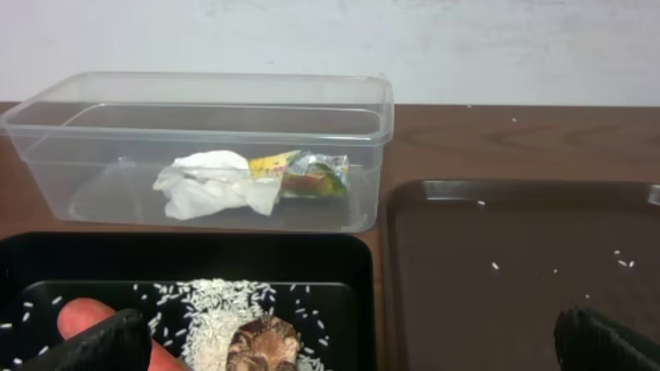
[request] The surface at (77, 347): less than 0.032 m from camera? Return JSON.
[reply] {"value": false}
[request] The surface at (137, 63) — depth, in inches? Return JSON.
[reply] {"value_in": 23.9}
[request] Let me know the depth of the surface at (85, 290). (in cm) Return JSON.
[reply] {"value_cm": 32.9}
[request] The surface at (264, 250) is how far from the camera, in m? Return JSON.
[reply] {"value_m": 0.323}
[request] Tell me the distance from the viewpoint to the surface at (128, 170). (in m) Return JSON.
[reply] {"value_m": 0.363}
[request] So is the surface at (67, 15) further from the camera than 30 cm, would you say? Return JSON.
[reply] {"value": true}
